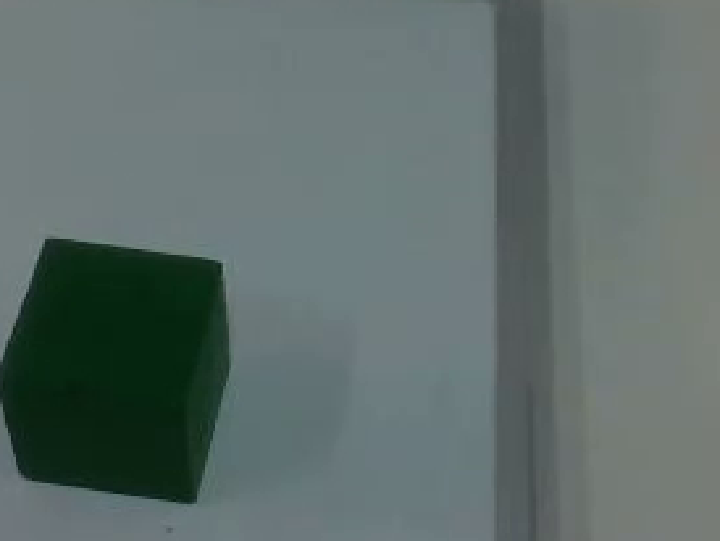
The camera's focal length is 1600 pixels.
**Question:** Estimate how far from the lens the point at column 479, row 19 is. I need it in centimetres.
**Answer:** Estimated at 56.2 centimetres.

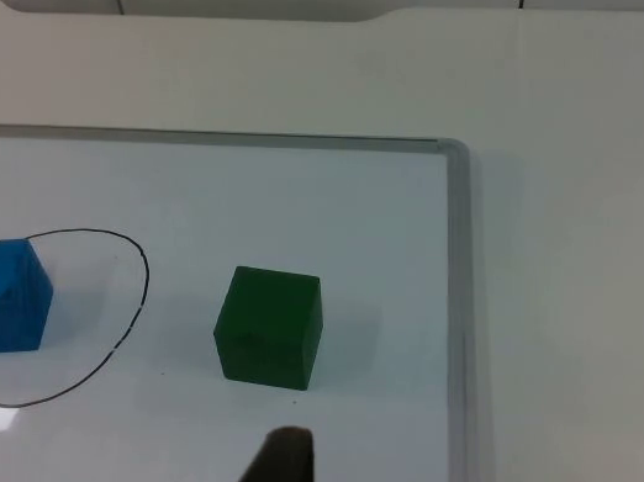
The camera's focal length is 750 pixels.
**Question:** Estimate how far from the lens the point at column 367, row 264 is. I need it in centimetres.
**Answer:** Estimated at 49.4 centimetres.

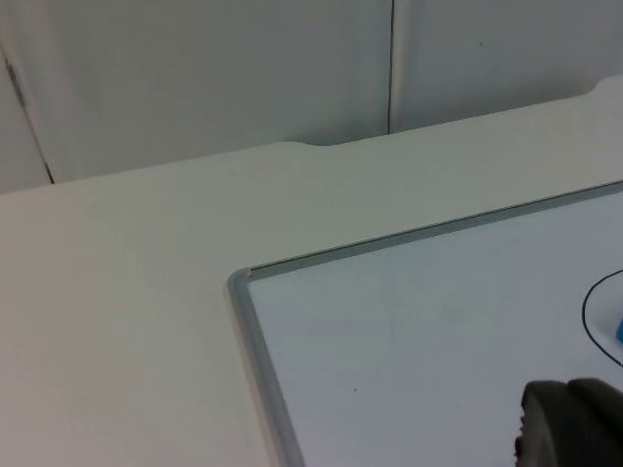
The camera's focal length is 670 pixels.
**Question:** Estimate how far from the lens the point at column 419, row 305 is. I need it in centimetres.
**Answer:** Estimated at 56.1 centimetres.

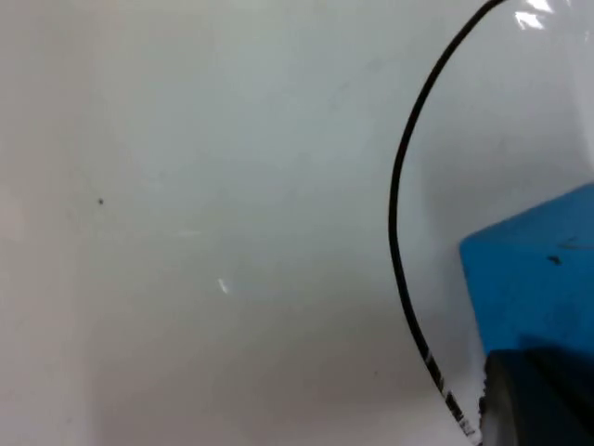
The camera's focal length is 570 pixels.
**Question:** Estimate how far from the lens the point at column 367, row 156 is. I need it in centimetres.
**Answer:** Estimated at 13.3 centimetres.

